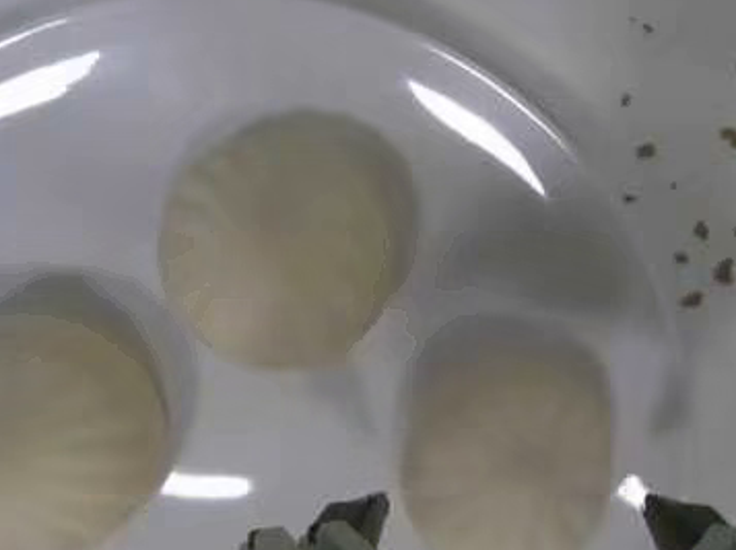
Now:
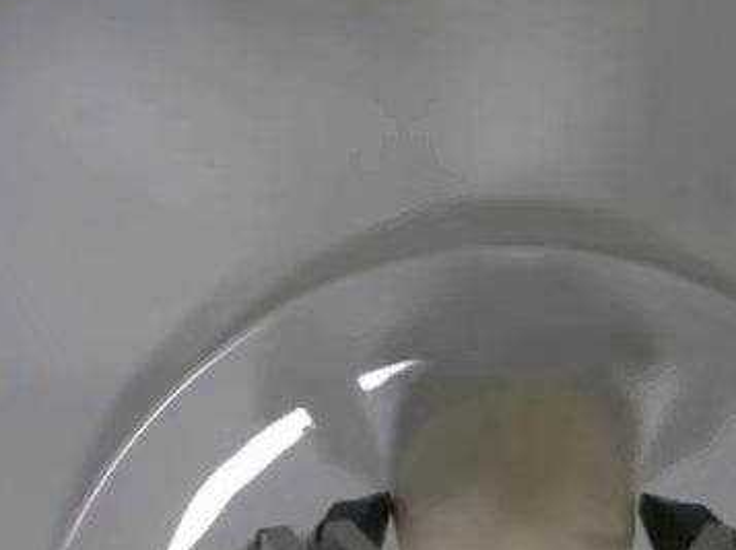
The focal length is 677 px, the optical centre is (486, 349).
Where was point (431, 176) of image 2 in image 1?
out of view
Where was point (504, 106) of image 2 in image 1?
out of view
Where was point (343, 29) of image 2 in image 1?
out of view
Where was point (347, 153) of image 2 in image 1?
out of view
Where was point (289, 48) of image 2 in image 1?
out of view
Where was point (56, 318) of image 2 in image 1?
out of view
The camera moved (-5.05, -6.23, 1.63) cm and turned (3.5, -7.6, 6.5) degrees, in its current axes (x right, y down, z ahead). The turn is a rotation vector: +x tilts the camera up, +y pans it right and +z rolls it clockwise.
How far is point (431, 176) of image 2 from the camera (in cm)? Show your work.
Same point in image 1: out of view, so can't triangulate
Depth by eye ≈ 24.4 cm
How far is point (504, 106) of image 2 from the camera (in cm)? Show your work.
Same point in image 1: out of view, so can't triangulate
Depth by eye ≈ 24.5 cm
